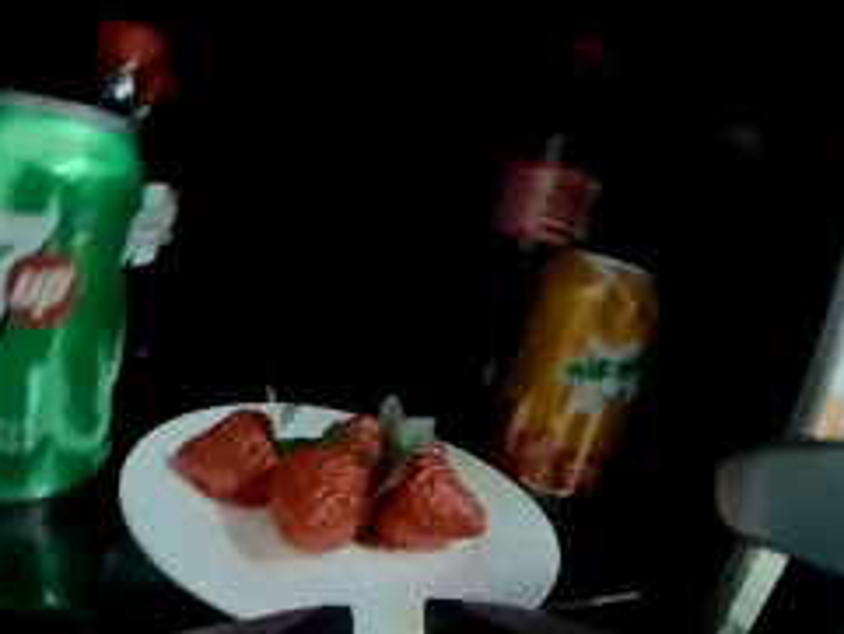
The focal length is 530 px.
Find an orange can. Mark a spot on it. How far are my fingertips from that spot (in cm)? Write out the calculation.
Where the fingertips would meet: at (418, 575), depth ~ 11.0 cm
Orange can: at (579, 369), depth ~ 21.9 cm
Forward = object depth - fingertip depth = 21.9 - 11.0 = 10.9 cm
Right of the fingertips ~ 7.7 cm
Down from the fingertips ~ -3.8 cm
Total distance = sqrt(forward**2 + right**2 + down**2) = sqrt(10.9**2 + 7.7**2 + (-3.8)**2) = 13.9 cm
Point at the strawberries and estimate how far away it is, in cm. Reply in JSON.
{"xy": [337, 481], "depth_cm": 14.8}
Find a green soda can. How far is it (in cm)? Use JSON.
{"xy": [36, 306], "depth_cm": 12.3}
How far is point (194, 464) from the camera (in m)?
0.163
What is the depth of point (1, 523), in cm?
13.1
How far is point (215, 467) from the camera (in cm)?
16.1
